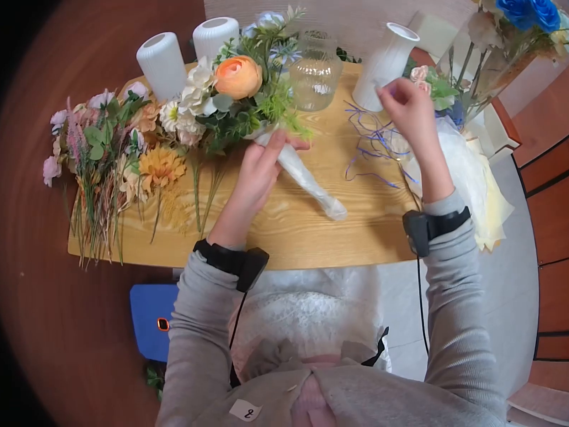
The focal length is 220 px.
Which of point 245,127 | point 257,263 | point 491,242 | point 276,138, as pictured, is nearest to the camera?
point 245,127

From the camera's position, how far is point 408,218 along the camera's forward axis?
0.889 feet

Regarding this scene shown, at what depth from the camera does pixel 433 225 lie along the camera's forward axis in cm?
25.4

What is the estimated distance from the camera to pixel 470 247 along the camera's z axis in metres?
0.22

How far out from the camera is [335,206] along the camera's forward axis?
1.140 feet

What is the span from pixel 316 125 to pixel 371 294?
43.4 centimetres

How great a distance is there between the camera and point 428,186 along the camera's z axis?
25.0 cm

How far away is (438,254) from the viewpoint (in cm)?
25.6

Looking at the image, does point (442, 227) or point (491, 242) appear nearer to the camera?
point (442, 227)

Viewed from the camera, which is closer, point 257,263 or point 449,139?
point 257,263

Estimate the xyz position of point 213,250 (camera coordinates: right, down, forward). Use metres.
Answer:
(-0.104, 0.053, 0.301)

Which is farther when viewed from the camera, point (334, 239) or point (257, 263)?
point (334, 239)

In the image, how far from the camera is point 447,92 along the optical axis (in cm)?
31.9

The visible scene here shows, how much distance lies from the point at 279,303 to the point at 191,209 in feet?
0.98

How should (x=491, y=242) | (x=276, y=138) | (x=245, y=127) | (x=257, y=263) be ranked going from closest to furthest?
(x=245, y=127), (x=276, y=138), (x=257, y=263), (x=491, y=242)

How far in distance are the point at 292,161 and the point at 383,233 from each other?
0.23 meters

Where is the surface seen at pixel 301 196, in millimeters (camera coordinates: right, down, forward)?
(31, -32, 400)

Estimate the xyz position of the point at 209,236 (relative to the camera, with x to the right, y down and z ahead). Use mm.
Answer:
(-111, 34, 308)

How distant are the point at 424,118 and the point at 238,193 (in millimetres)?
276

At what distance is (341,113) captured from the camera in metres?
0.47

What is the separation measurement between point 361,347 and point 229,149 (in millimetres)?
501

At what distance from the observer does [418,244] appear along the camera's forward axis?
0.27m

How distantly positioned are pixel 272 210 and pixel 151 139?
0.31 metres
